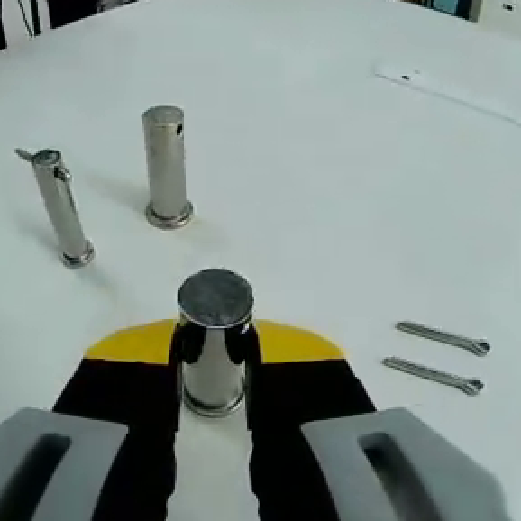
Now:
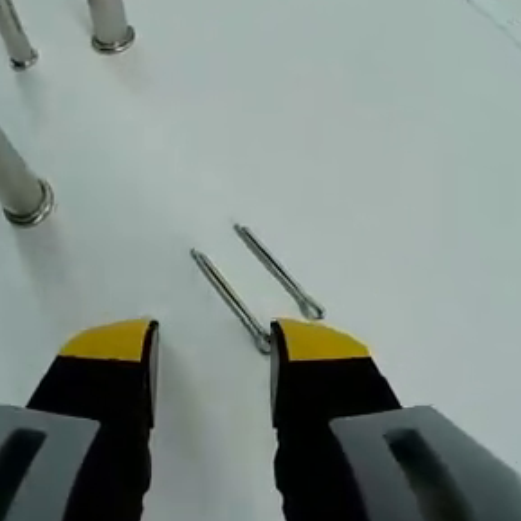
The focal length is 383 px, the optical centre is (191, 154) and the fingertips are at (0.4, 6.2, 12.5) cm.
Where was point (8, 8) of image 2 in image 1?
[66, 193]
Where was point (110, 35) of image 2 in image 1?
[172, 207]
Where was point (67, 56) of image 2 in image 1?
[130, 239]
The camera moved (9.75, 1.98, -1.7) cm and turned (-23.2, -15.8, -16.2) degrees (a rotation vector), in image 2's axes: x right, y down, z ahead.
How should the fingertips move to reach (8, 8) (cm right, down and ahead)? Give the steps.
Same point in image 1: (66, 193)
Lens distortion: too large to triangulate
Depth by eye ≈ 17.7 cm
Right of the camera ≈ -9.8 cm
Down from the camera ≈ -7.8 cm
Offset = (right, down, depth) − fingertips = (-9.8, -7.8, 17.7) − (0.4, 6.2, 12.5) = (-10.2, -14.0, 5.2) cm
Would closing now pinch that exact spot? no
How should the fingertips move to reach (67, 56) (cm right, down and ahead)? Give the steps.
Same point in image 1: (130, 239)
Lens distortion: small
With the camera's turn undone = (130, 239) rotated by (23.2, 15.8, 16.2) degrees = (237, 78)
Disparity in x = 237 − 67 = 170 px
Pixels from centre = 237 − 191 = 46 px
Depth = (focal length × move right − pixels from centre × move ahead) ÷ disparity = (383 × 9.75 − 46 × (-1.7)) ÷ 170 = (3734.25 − (-78.2)) ÷ 170 = 3812.45 ÷ 170 = 22.4 cm
Right of the camera ≈ -7.7 cm
Down from the camera ≈ -6.1 cm
Offset = (right, down, depth) − fingertips = (-7.7, -6.1, 22.4) − (0.4, 6.2, 12.5) = (-8.1, -12.3, 9.9) cm
Would closing now pinch that exact spot? no
